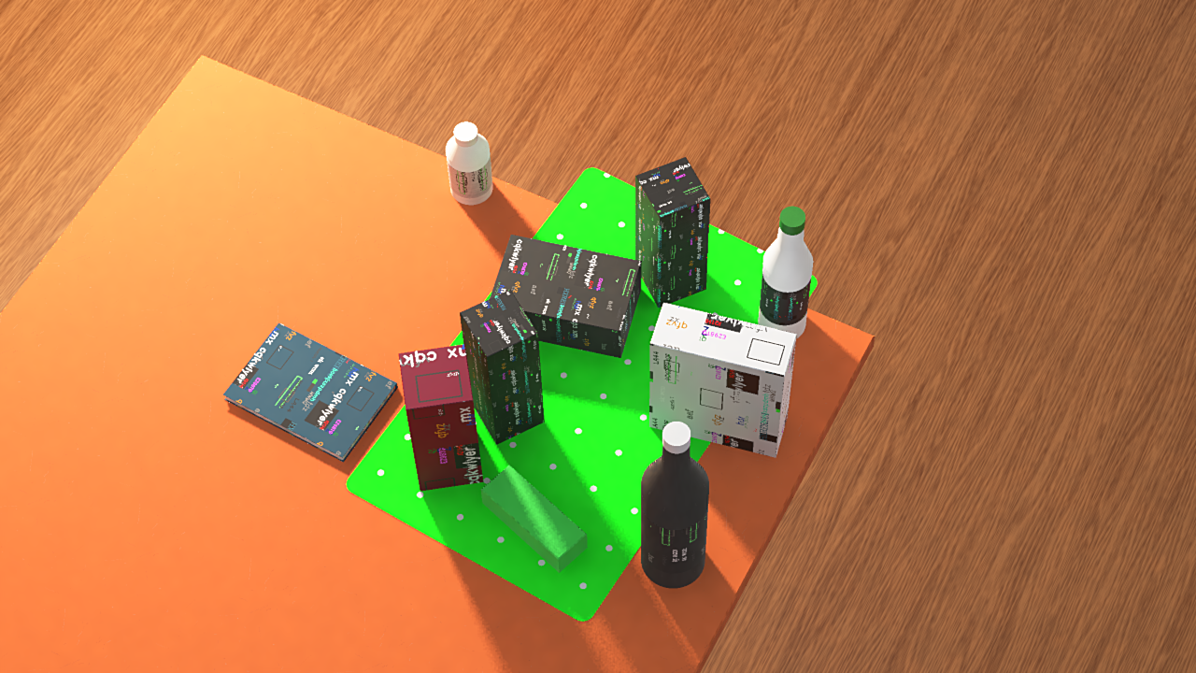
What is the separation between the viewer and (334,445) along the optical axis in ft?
8.839

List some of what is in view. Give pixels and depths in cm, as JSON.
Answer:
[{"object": "box", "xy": [441, 417], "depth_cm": 253.2}]

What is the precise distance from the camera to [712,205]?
13.063 ft

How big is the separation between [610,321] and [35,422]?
719 mm

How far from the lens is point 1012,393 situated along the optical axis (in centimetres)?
376.5

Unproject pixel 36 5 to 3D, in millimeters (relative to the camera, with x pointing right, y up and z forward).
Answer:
(-1075, 635, 4254)

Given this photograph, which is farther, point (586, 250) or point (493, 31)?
point (493, 31)

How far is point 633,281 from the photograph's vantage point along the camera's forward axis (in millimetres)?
2751

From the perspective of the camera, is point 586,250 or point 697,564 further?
point 586,250

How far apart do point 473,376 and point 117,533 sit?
0.464 m

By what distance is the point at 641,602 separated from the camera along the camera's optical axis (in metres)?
2.591

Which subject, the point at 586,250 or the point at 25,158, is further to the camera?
the point at 25,158

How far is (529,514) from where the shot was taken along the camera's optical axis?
2611 millimetres

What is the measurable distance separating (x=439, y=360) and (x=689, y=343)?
0.940 ft

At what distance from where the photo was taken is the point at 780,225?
8.535 feet

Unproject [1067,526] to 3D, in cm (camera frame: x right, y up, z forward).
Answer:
(76.8, -31.1, 363.0)

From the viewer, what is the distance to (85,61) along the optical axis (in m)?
4.179

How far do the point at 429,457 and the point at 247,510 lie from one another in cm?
24.0
